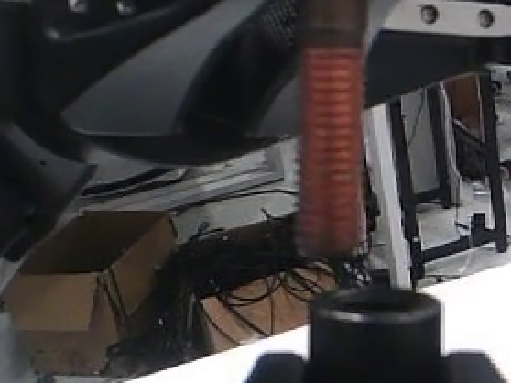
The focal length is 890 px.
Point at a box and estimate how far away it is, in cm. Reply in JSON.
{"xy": [76, 295], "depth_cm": 202.1}
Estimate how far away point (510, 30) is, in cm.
21.3
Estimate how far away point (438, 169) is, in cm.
262.0
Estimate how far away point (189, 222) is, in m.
2.85
